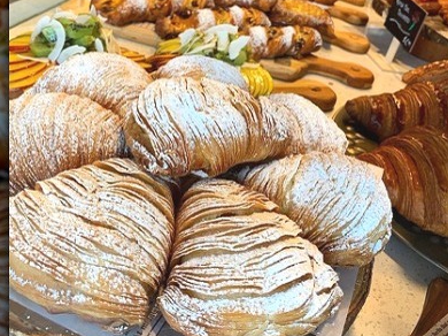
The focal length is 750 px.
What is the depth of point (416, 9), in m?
0.95
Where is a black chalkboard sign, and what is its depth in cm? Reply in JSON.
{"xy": [404, 20], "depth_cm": 96.6}
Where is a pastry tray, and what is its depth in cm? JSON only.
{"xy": [440, 246], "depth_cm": 94.7}
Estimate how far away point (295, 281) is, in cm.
84.7
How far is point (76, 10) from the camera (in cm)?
89.9
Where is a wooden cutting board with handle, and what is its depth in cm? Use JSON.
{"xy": [319, 68], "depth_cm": 100.6}
